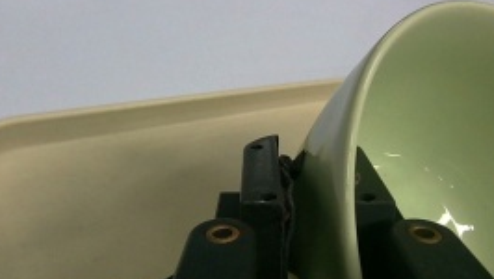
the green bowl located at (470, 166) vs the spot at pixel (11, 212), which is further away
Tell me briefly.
The green bowl located at (470, 166), I'd say.
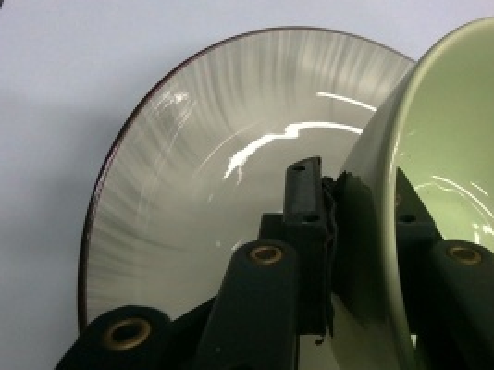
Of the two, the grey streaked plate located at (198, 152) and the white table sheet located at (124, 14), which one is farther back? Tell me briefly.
That's the white table sheet.
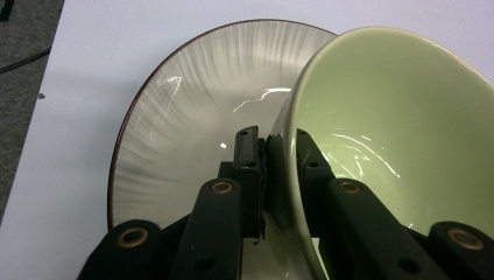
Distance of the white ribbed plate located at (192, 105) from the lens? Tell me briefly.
Roughly 12.7cm.
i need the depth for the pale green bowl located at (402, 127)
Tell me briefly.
About 16.1cm from the camera.
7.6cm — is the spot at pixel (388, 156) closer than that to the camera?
no
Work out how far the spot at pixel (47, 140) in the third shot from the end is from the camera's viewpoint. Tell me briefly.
I'd say 16.0cm.
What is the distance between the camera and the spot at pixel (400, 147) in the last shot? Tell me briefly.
That's 16.6cm.
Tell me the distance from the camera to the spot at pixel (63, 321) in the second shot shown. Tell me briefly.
It's roughly 12.0cm from the lens.
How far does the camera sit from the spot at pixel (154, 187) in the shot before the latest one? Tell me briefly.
12.4cm.
